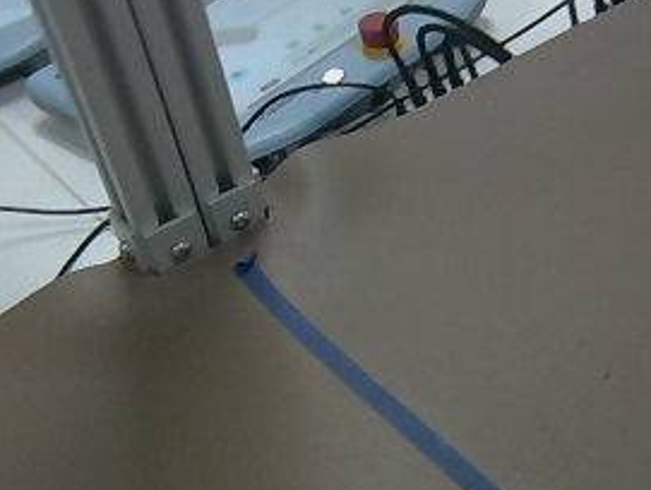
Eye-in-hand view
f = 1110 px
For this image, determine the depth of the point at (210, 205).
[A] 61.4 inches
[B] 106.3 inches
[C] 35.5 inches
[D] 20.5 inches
D
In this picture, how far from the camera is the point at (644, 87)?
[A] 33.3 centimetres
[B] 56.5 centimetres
B
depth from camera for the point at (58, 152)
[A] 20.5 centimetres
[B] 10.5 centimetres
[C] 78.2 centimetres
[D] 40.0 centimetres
C
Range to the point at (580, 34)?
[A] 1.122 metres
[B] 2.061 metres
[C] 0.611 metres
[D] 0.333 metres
C
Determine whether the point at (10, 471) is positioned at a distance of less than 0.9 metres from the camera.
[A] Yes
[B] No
A
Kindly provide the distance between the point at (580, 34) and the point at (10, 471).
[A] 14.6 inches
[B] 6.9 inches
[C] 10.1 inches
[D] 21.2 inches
A
